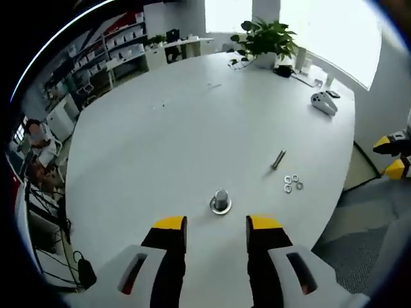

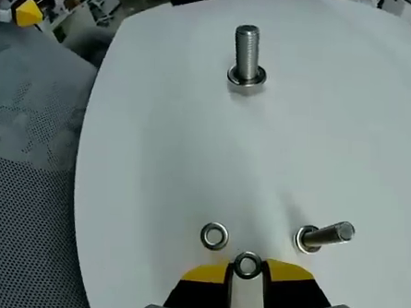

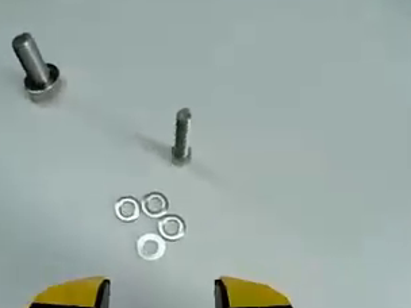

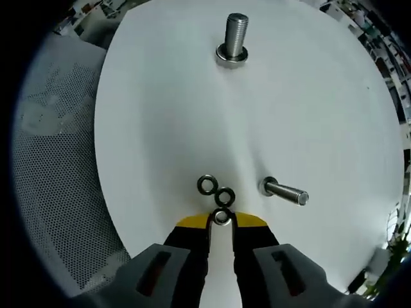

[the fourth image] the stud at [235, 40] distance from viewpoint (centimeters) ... 9.6
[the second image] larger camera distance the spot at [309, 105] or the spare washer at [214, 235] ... spot at [309, 105]
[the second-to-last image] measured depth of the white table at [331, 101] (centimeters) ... 27.0
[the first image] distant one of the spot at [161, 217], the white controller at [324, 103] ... white controller at [324, 103]
